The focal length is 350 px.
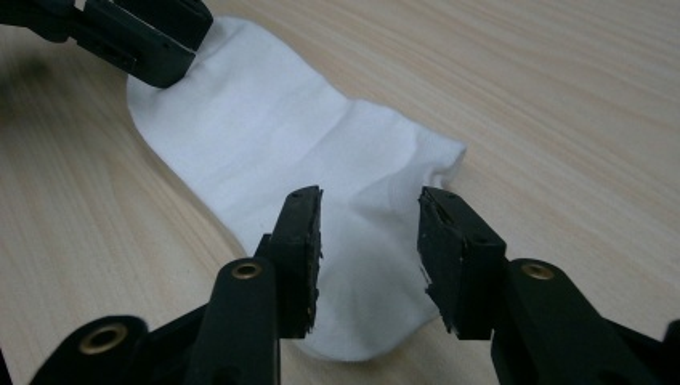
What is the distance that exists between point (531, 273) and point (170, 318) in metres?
0.122

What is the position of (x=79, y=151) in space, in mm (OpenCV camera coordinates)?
(-131, -20, 174)

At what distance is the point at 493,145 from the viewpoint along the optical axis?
15.3 centimetres

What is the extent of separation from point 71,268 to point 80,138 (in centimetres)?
7.2

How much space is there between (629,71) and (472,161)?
94 millimetres

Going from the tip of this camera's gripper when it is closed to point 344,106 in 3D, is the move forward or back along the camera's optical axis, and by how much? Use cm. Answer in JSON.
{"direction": "forward", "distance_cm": 4.5}

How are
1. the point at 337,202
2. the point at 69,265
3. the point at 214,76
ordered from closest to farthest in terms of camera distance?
the point at 337,202, the point at 69,265, the point at 214,76

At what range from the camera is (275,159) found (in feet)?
0.488

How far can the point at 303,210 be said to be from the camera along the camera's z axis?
81 millimetres

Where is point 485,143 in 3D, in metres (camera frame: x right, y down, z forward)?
(0.064, -0.021, 0.154)

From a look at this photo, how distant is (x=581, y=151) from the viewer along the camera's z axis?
0.484ft

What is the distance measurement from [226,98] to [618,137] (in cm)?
17.6

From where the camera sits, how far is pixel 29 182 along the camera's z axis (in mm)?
167

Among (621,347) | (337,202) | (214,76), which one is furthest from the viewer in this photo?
(214,76)

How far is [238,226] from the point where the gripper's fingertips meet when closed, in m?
0.051

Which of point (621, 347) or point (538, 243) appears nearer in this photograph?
point (621, 347)

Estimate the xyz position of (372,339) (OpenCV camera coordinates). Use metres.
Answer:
(0.010, 0.042, 0.099)

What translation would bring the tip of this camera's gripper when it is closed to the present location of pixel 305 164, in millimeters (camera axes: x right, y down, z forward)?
(-23, -18, 31)

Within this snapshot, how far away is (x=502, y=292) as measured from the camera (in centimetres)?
6.7

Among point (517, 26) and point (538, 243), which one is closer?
point (538, 243)

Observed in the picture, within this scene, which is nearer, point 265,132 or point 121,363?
point 121,363

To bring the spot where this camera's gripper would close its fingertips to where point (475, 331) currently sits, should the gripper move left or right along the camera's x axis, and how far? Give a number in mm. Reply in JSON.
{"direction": "right", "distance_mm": 19}

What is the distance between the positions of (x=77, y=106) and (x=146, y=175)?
0.072 meters

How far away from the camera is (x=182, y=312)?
0.427 ft

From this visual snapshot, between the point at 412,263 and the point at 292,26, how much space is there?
166 mm

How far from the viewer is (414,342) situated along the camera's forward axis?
0.369 ft

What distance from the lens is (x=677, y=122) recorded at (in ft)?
0.492
